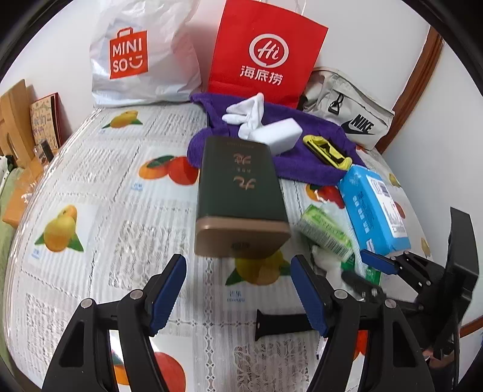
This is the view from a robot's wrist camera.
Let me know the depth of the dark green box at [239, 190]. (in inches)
6.3 in
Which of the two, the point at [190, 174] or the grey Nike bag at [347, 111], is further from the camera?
The grey Nike bag at [347, 111]
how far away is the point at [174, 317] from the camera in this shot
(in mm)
140 mm
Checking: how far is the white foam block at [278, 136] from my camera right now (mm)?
237 mm
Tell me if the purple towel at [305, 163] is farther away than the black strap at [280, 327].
Yep
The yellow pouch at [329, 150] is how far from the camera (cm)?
34.1 cm
